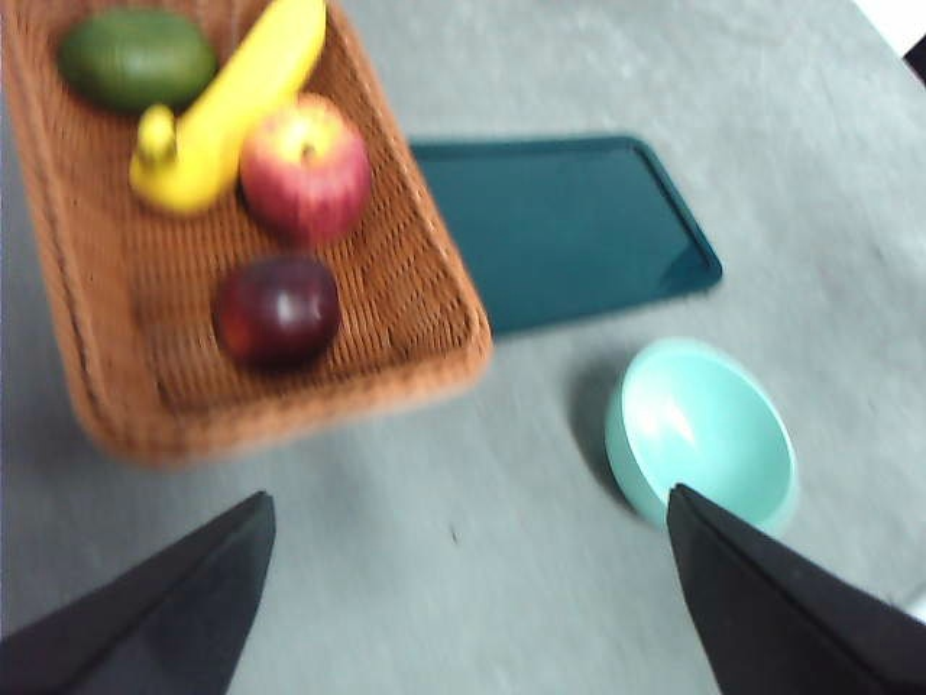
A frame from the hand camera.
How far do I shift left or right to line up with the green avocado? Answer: 18.8 centimeters left or so.
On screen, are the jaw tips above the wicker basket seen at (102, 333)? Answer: No.
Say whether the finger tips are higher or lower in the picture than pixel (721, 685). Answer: The finger tips are higher in the picture.
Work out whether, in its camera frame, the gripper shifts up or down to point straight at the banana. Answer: Go up.
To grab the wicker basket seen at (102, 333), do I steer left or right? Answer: Should be left.
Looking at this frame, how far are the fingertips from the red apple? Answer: approx 27.4 centimeters
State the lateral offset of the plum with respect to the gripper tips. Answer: From here, 9.6 centimeters left.
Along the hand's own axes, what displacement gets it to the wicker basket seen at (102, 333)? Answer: Go 16.2 centimeters left, 2.4 centimeters down and 16.6 centimeters forward.
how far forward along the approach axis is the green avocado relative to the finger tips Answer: I'd say 29.6 centimeters.
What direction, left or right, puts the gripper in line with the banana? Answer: Pretty sure it's left.
